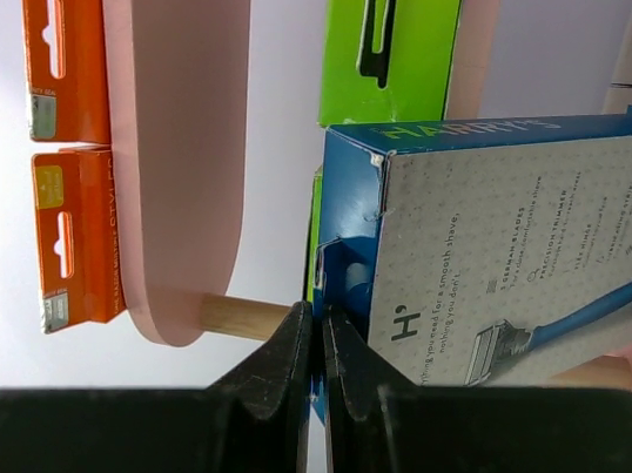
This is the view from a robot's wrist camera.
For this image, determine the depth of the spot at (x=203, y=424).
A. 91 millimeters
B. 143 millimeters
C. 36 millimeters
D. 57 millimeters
C
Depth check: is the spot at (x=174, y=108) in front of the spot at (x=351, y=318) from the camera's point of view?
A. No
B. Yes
A
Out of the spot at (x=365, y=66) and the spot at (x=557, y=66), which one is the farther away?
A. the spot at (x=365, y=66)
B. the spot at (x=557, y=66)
B
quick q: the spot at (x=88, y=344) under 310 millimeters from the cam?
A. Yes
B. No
B
